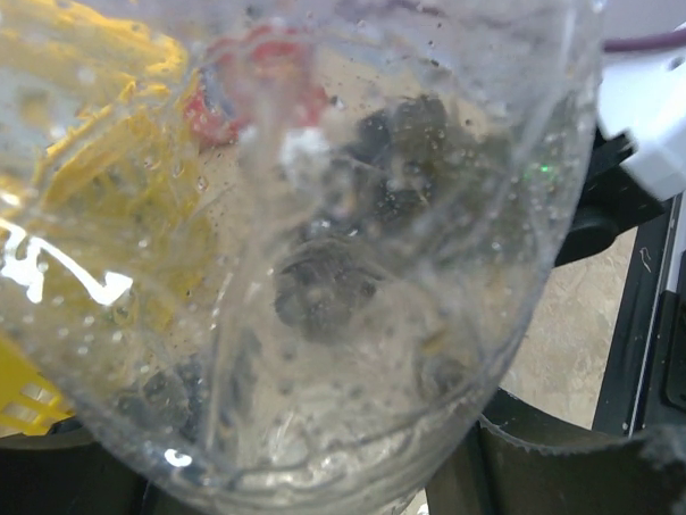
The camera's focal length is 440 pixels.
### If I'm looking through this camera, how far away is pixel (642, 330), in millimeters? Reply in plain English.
Looking through the camera, pixel (642, 330) is about 438 mm away.

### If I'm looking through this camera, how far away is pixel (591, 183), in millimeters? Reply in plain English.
Looking through the camera, pixel (591, 183) is about 215 mm away.

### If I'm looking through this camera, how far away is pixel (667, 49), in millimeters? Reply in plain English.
Looking through the camera, pixel (667, 49) is about 201 mm away.

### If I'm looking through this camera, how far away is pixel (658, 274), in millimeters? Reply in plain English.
Looking through the camera, pixel (658, 274) is about 476 mm away.

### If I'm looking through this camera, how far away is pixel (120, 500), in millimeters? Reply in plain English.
Looking through the camera, pixel (120, 500) is about 63 mm away.

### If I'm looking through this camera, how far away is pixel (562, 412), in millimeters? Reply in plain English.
Looking through the camera, pixel (562, 412) is about 391 mm away.

